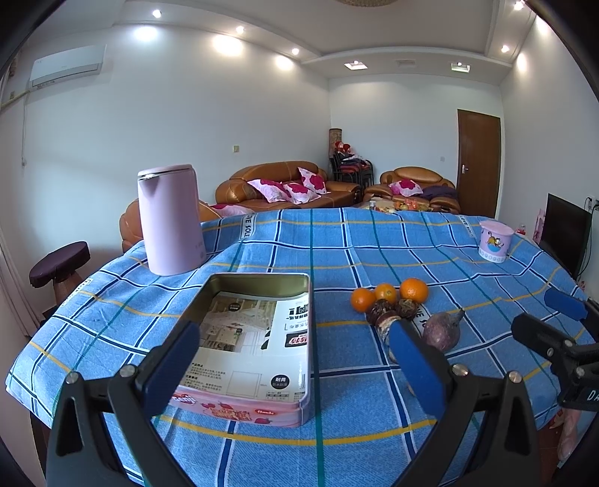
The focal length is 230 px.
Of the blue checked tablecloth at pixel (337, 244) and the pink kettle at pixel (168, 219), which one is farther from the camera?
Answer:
The blue checked tablecloth.
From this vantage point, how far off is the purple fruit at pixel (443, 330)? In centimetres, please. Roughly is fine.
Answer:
20 cm.
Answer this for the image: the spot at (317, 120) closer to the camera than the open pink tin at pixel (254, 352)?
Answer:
No.
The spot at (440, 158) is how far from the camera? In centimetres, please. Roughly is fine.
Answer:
322 cm.
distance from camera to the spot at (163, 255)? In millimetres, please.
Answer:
404 mm.
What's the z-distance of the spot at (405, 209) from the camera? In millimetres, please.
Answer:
1892 mm.
